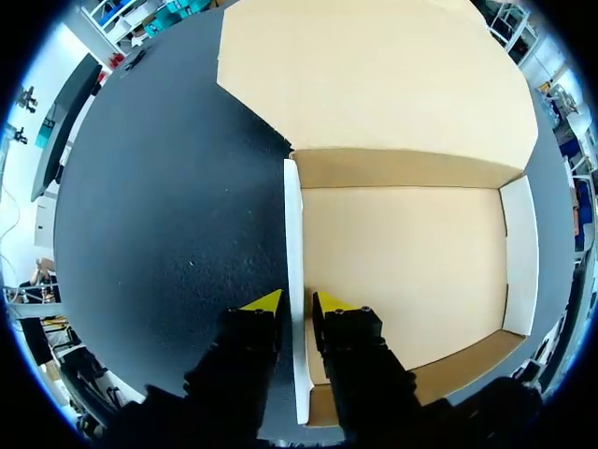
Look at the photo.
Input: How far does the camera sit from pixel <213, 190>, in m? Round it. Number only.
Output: 0.13
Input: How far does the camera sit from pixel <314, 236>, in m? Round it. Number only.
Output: 0.11
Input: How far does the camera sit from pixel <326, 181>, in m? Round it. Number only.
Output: 0.11
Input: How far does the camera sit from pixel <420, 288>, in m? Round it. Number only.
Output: 0.10
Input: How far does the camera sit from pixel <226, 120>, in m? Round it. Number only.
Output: 0.14
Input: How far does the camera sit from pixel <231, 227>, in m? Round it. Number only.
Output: 0.12
